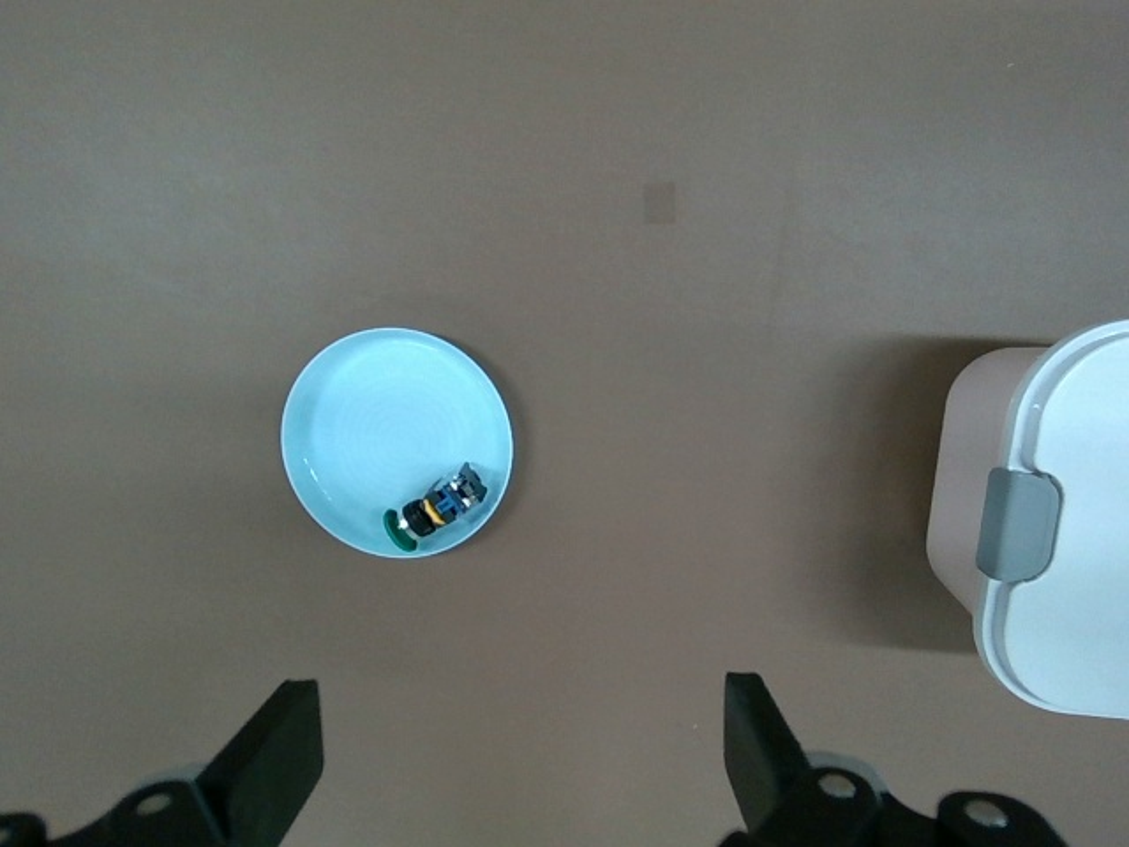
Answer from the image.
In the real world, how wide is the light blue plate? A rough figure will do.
184 mm.
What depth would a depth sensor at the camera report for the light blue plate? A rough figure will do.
547 mm.
